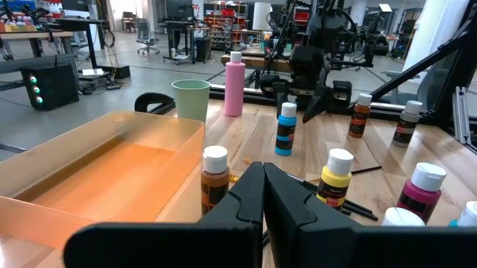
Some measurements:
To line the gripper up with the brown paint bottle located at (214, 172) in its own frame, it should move 3.9 centimeters left and 7.2 centimeters down.
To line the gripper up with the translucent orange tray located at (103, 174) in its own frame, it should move 21.5 centimeters left and 12.1 centimeters down.
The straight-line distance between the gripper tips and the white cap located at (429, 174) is 23.7 centimeters.
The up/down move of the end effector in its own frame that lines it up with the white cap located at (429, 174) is 6.8 centimeters down.
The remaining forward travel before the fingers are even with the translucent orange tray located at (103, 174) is 21.9 centimeters.
